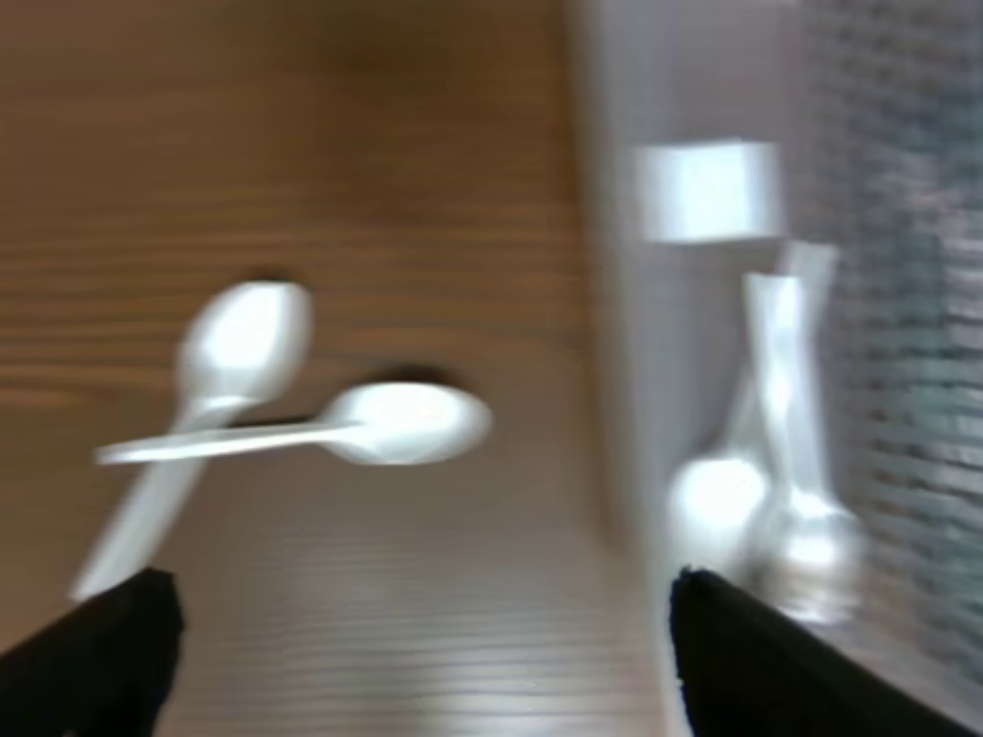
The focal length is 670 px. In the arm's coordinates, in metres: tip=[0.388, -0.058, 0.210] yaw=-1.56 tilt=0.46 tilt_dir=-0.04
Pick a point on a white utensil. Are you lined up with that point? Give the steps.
White utensil: pixel (811, 582)
Going straight down, the gripper lands at: (402, 445)
Offset right in the image ~ 0.197 m
Offset up in the image ~ -0.065 m
Image right, in the arm's axes = (cos(yaw), sin(yaw)) = (cos(-1.56), sin(-1.56)) = (0.011, -1.000)
Image up, in the arm's axes = (-sin(yaw), cos(yaw)) = (1.000, 0.011)
Move = offset right * image right + offset up * image up = 0.197 * (0.011, -1.000) + (-0.065) * (1.000, 0.011) = (-0.063, -0.198) m
New position = tip + move = (0.388, -0.058) + (-0.063, -0.198) = (0.325, -0.256) m
Length of the move = sqrt((-0.063)**2 + (-0.198)**2) = 0.208 m
Lined up (within 0.02 m)? 0.208 >= 0.02, so no
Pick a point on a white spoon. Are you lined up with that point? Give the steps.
White spoon: pixel (246, 336)
Going straight down, the gripper lands at: (402, 445)
Offset right in the image ~ -0.071 m
Offset up in the image ~ 0.049 m
Image right, in the arm's axes = (cos(yaw), sin(yaw)) = (cos(-1.56), sin(-1.56)) = (0.011, -1.000)
Image up, in the arm's axes = (-sin(yaw), cos(yaw)) = (1.000, 0.011)
Move = offset right * image right + offset up * image up = -0.071 * (0.011, -1.000) + 0.049 * (1.000, 0.011) = (0.048, 0.072) m
New position = tip + move = (0.388, -0.058) + (0.048, 0.072) = (0.436, 0.014) m
Length of the move = sqrt(0.048**2 + 0.072**2) = 0.087 m
Lined up (within 0.02 m)? 0.087 >= 0.02, so no
